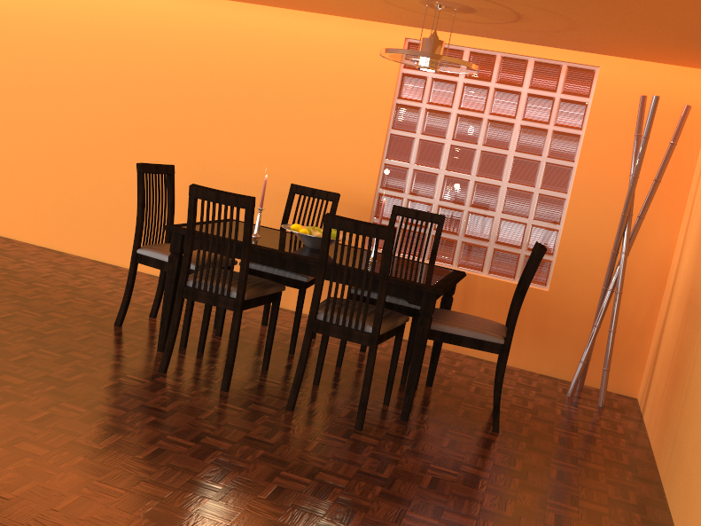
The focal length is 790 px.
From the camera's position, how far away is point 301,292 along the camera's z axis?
12.6ft

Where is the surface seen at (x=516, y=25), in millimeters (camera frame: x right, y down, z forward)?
(731, -1049, 3471)

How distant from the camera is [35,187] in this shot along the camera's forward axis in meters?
5.26

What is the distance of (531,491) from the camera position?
2.79m

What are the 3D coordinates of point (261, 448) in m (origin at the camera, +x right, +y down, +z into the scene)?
(-0.31, 0.64, 2.71)

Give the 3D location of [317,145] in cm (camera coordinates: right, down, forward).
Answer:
(-20, -71, 470)

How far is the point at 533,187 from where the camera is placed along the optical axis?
4.39 meters

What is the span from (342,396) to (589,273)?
171 centimetres

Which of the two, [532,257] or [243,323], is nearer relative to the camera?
[532,257]

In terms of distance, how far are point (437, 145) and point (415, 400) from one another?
1.63 meters

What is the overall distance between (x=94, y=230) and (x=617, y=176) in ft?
10.7

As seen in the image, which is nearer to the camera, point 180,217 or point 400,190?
point 400,190

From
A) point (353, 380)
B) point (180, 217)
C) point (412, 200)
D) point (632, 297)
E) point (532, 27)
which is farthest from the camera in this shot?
point (180, 217)

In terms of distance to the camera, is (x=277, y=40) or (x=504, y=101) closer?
(x=504, y=101)

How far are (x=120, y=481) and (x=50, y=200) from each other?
135 inches

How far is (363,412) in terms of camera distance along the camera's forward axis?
3049mm

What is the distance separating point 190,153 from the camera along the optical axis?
4.93m

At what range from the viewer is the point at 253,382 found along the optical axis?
3.37 meters

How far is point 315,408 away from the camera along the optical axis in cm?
320

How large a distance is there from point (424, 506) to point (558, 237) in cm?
227

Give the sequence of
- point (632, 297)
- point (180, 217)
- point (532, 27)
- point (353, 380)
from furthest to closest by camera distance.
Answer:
point (180, 217)
point (632, 297)
point (353, 380)
point (532, 27)

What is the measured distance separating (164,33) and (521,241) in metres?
2.55

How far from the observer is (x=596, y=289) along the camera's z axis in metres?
4.34
